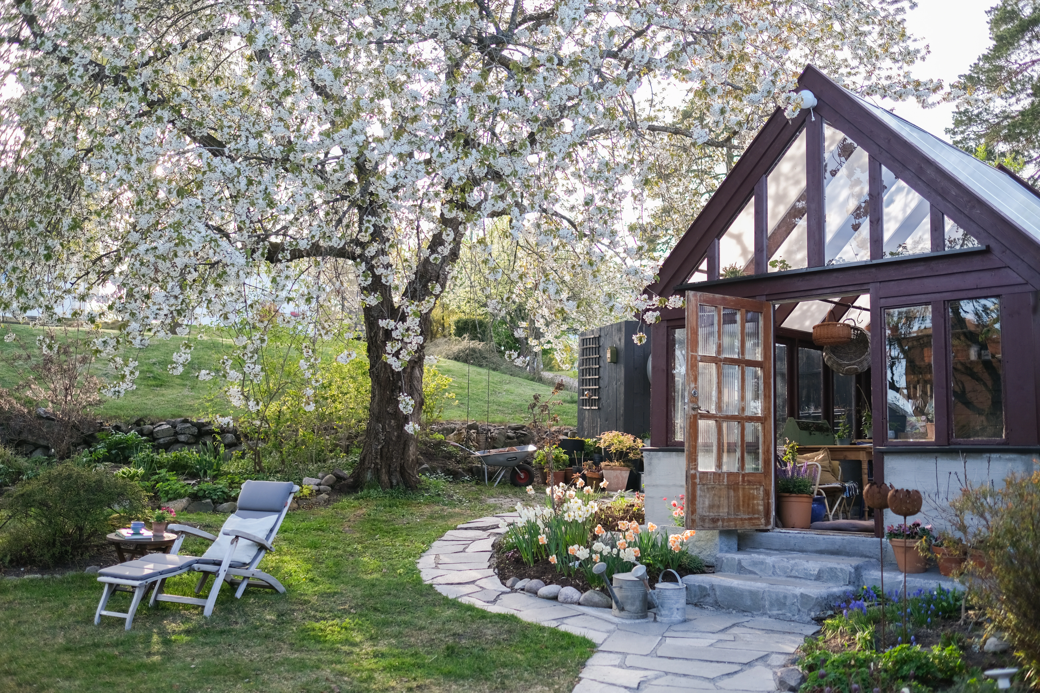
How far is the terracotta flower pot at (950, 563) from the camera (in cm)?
503.1
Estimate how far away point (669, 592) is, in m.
5.129
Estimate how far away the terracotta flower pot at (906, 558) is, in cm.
530.5
